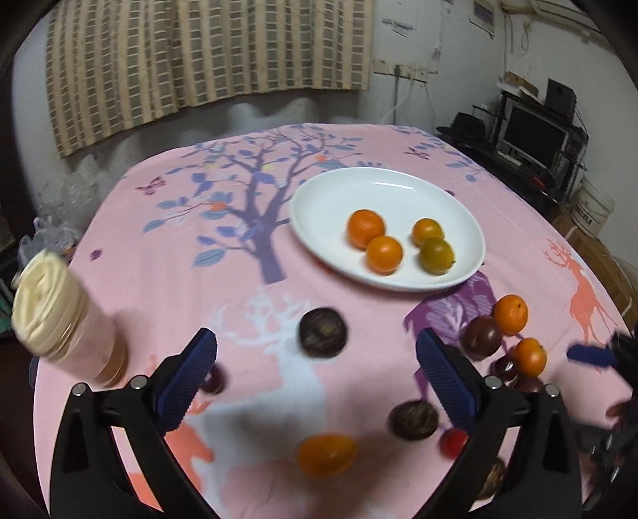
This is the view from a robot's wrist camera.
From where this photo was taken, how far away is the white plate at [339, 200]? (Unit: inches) 13.8 inches.
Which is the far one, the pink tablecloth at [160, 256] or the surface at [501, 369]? The pink tablecloth at [160, 256].
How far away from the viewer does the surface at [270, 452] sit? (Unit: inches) 5.4 inches.
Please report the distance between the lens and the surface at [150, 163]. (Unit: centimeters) 48.1 centimeters.
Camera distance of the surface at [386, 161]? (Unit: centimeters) 48.1 centimeters.
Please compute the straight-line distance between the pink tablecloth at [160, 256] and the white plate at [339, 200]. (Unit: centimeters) 26.2 centimeters.
